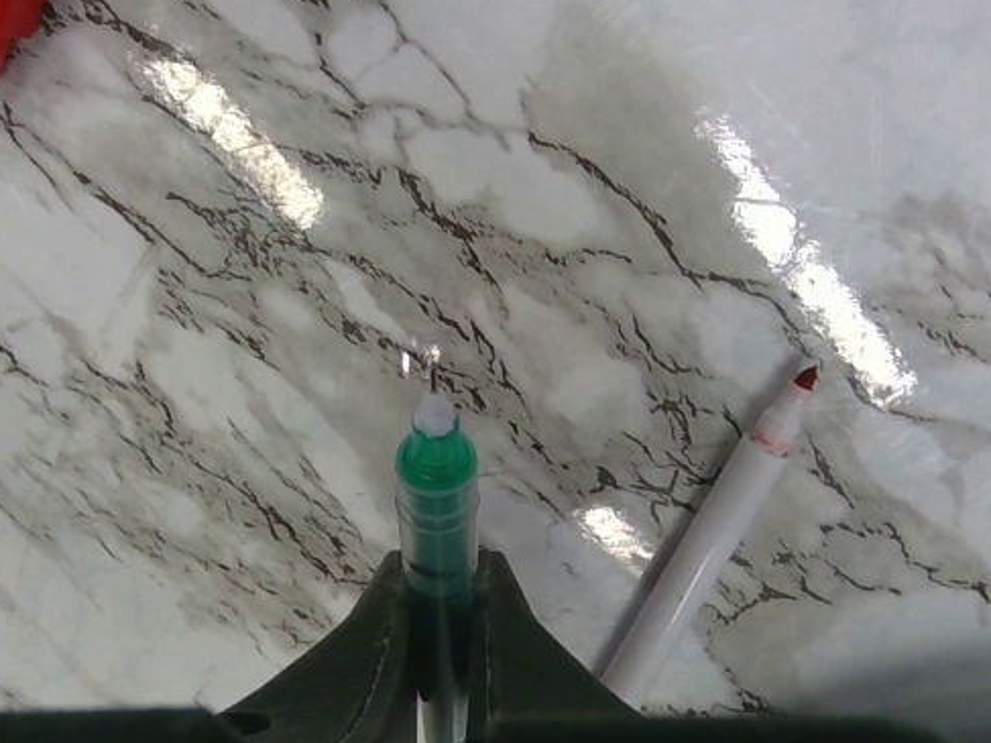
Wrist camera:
<question>left or right of the gripper, the white pen at pixel column 751, row 471? Answer in a sentence.</question>
<answer>It's right for the white pen at pixel column 751, row 471.</answer>
<question>How far are the pincers' tips from the green pen at pixel column 434, row 459? Tell me briefly.</question>
<answer>Estimated at 67 millimetres.</answer>
<question>How much does the wrist need to advance for the fingertips to be even with the white pen at pixel column 751, row 471? Tell me briefly.</question>
<answer>Around 8 millimetres forward.</answer>
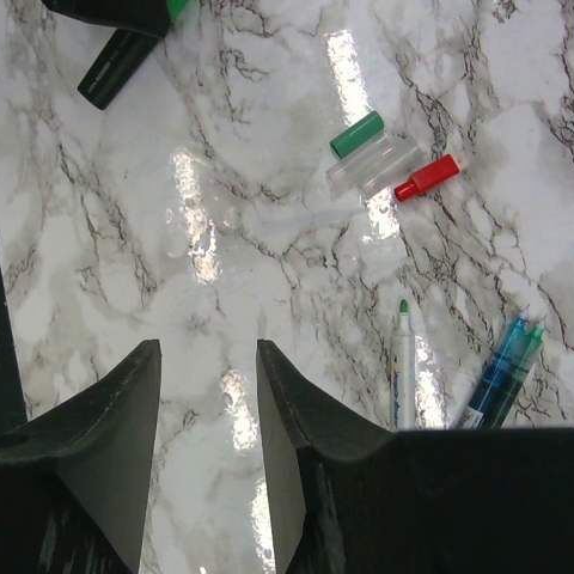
<question>left or right of the gripper, the green cap at pixel column 368, row 126? Answer in a sentence.</question>
<answer>It's right for the green cap at pixel column 368, row 126.</answer>
<question>How far are the pincers' tips from the red cap at pixel column 437, row 172? Tell me briefly.</question>
<answer>Estimated at 180 millimetres.</answer>
<question>How much does the wrist need to advance for the fingertips to be even with the green cap at pixel column 368, row 126? Tell me briefly.</question>
<answer>Around 161 millimetres forward.</answer>
